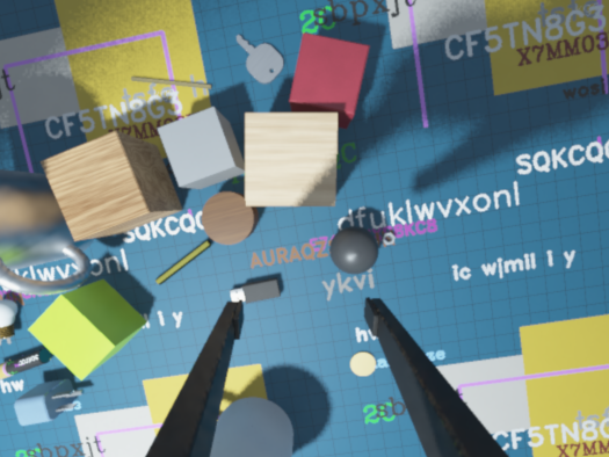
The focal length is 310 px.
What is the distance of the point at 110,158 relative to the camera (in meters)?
0.216

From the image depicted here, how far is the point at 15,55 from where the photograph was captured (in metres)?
0.270

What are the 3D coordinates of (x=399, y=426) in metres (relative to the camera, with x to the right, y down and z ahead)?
(0.088, 0.185, 0.292)

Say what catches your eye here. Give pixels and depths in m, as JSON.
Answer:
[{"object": "coin", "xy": [362, 363], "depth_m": 0.285}, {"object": "ball", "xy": [354, 249], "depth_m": 0.239}, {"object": "nut", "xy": [391, 240], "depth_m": 0.274}, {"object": "cube", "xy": [291, 159], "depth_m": 0.213}, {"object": "cylinder", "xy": [229, 218], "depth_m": 0.255}, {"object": "plug", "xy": [256, 290], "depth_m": 0.274}]

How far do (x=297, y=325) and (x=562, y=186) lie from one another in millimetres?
256

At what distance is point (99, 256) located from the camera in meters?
0.283

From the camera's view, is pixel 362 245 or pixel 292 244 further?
pixel 292 244

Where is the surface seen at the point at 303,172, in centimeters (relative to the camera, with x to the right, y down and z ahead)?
(-0.1, -3.8, 21.3)

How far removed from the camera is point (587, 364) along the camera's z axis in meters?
0.284

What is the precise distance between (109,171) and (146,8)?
153 millimetres

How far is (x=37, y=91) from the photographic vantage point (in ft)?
0.892

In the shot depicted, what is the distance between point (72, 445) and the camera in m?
0.299

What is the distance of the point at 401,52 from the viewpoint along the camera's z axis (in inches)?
10.44

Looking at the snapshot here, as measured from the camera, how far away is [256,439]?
24.2 centimetres

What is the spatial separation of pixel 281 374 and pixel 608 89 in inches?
14.41

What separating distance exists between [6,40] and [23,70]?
2.9cm
